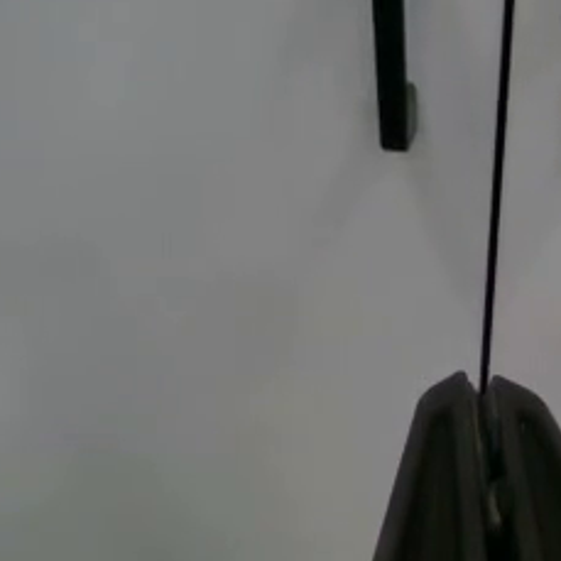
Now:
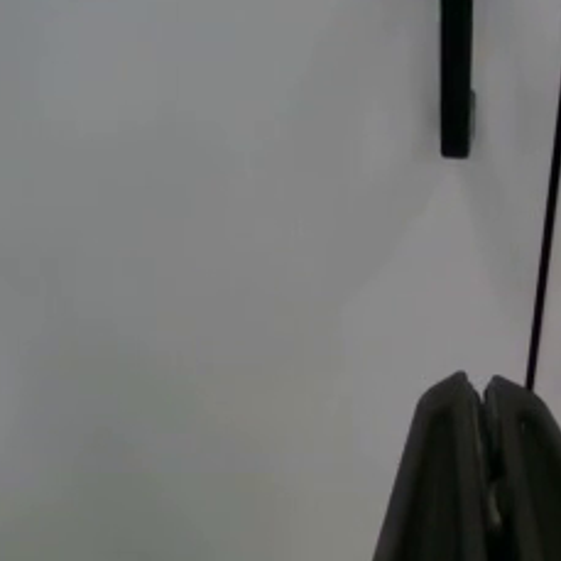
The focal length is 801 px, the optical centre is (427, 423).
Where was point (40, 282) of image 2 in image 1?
[1, 274]
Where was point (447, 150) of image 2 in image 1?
[387, 143]
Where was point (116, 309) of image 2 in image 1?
[77, 301]
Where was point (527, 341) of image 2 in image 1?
[480, 334]
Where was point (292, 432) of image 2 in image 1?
[255, 424]
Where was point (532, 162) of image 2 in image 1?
[475, 156]
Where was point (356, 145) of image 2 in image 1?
[302, 139]
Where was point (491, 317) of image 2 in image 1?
[443, 310]
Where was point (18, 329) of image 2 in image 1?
out of view
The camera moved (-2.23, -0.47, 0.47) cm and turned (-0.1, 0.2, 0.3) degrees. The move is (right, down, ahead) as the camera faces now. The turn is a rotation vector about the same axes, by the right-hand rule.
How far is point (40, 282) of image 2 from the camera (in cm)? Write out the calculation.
Match in image 1: (1, 274)
Lens distortion: small
Corrected for the turn = (1, 274) rotated by (0.1, -0.2, -0.3) degrees = (-4, 275)
Disparity in x = -4 - 40 = -44 px
Pixels from centre = -4 - 427 = -431 px
Depth = (focal length * move right - pixels from centre * move ahead) / disparity = (801 * (-2.23) - (-431) * 0.47) / (-44) = (-1786.23 - (-202.57)) / (-44) = -1583.66 / (-44) = 36.0 cm
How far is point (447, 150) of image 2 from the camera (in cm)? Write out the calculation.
Match in image 1: (387, 143)
Lens distortion: small
Corrected for the turn = (387, 143) rotated by (0.1, -0.2, -0.3) degrees = (383, 142)
Disparity in x = 383 - 447 = -64 px
Pixels from centre = 383 - 427 = -44 px
Depth = (focal length * move right - pixels from centre * move ahead) / disparity = (801 * (-2.23) - (-44) * 0.47) / (-64) = (-1786.23 - (-20.68)) / (-64) = -1765.55 / (-64) = 27.6 cm
